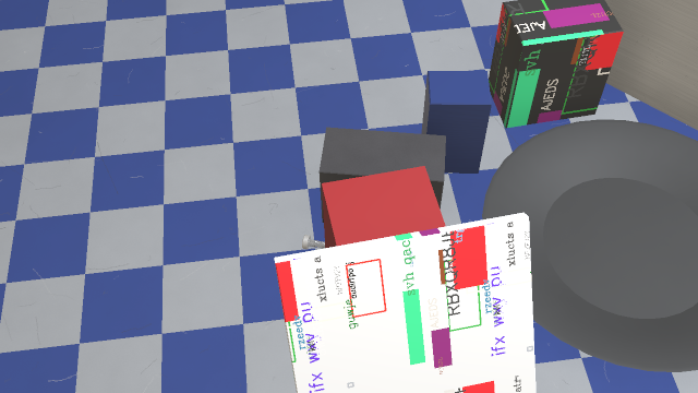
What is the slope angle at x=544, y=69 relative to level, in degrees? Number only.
90
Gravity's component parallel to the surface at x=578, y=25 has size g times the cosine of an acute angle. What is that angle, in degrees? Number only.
90
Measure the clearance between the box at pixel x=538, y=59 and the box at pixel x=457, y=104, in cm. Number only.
3
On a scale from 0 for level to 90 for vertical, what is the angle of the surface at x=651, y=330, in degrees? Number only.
22
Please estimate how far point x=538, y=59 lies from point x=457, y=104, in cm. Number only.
7
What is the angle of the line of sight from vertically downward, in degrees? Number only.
37
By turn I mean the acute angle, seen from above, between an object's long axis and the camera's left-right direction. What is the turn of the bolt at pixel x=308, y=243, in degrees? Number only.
13
